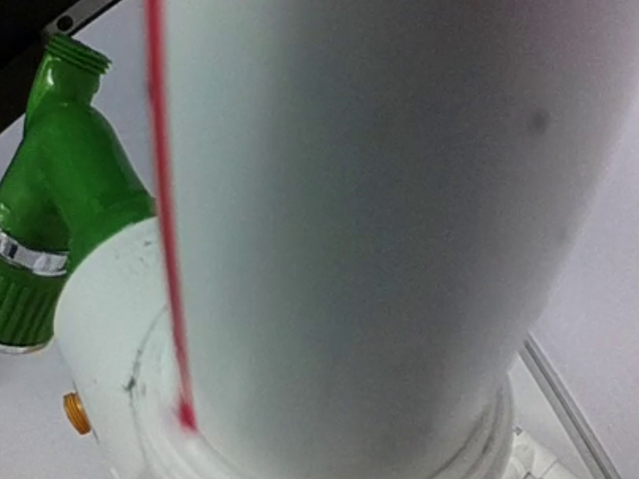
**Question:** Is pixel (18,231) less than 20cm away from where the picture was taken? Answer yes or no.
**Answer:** Yes

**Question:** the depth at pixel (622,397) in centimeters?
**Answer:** The depth is 57cm.

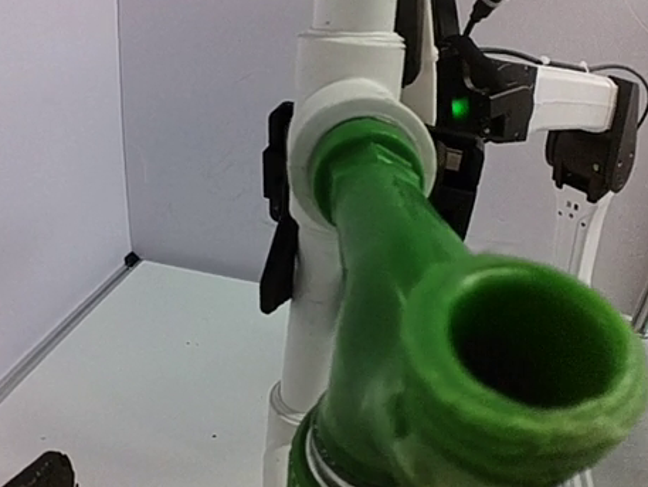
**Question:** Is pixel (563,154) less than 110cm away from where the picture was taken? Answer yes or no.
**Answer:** Yes

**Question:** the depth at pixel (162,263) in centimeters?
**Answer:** The depth is 97cm.

